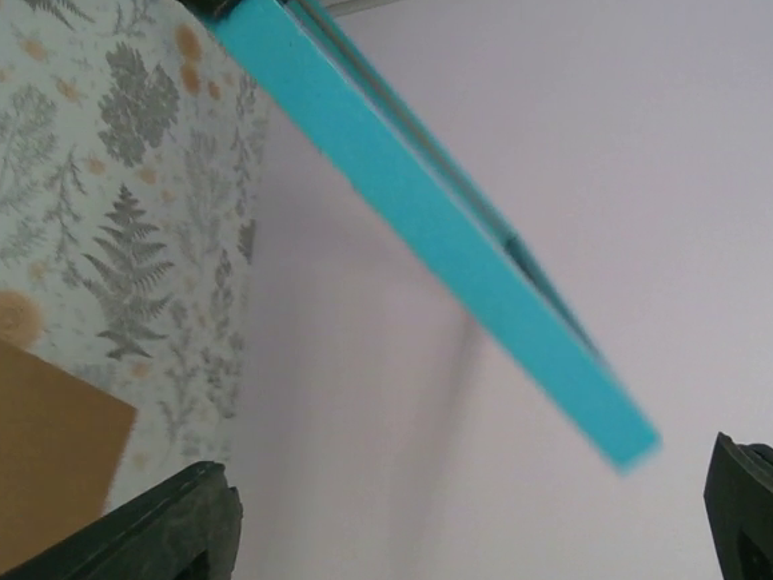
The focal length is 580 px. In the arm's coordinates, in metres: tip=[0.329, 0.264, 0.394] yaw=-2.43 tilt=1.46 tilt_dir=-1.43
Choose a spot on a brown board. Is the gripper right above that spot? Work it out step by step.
Brown board: at (10, 432)
Spot straight below the gripper: left of the picture
Gap right in the picture ≈ 0.199 m
Gap up in the picture ≈ 0.095 m
Picture right, in the arm's axes = (cos(yaw), sin(yaw)) = (cos(-2.43), sin(-2.43)) = (-0.757, -0.653)
Picture up, in the arm's axes = (-sin(yaw), cos(yaw)) = (0.653, -0.757)
Move = gap right × picture right + gap up × picture up = 0.199 × (-0.757, -0.653) + 0.095 × (0.653, -0.757) = (-0.089, -0.202) m
Goal = tip + move = (0.329, 0.264) + (-0.089, -0.202) = (0.240, 0.062) m
Length of the move = √((-0.089)² + (-0.202)²) = 0.221 m
Lined up (within 0.02 m)? 0.221 ≥ 0.02, so no
